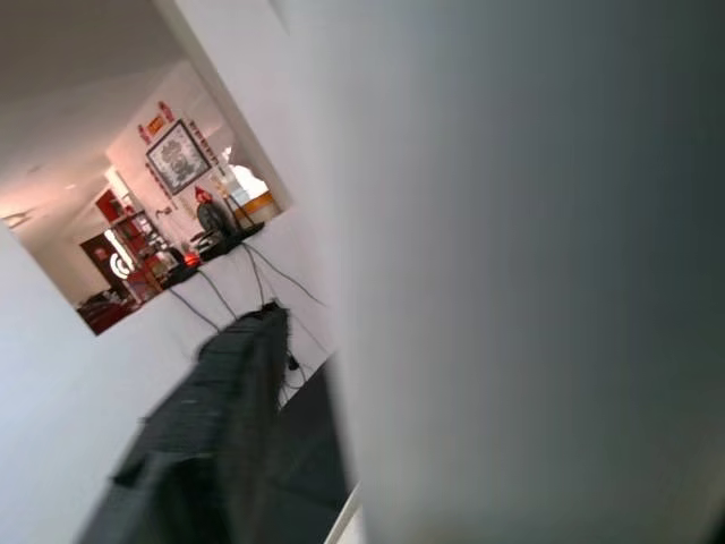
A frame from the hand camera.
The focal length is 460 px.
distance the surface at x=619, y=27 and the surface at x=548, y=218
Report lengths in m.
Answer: 0.026 m
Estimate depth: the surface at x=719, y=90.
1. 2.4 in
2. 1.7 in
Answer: 1
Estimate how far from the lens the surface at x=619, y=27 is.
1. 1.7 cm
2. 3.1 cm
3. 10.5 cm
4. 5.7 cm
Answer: 4
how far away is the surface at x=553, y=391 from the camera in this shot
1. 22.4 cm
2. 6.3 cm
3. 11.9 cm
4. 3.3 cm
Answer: 2
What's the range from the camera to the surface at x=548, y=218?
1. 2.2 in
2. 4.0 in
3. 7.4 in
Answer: 1
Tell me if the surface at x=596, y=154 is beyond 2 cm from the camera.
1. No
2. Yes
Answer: 2
